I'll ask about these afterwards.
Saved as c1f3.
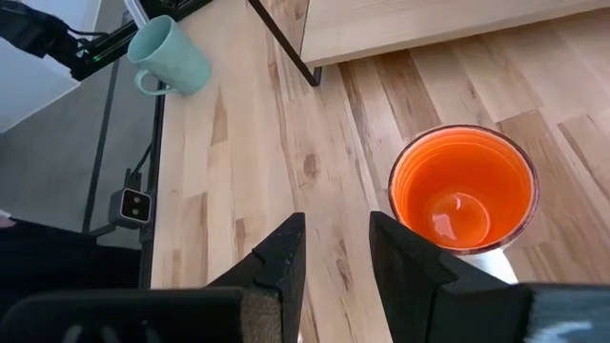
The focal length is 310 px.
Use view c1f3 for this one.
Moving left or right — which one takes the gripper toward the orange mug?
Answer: right
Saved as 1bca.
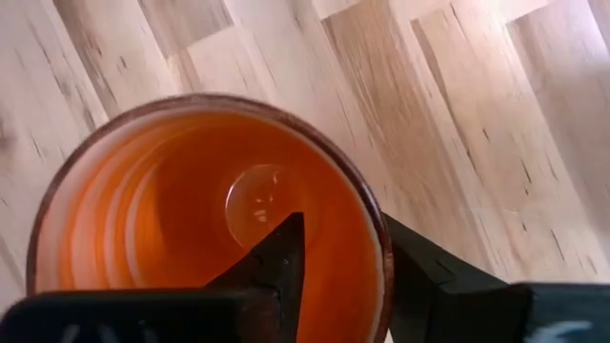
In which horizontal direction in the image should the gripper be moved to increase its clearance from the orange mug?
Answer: right
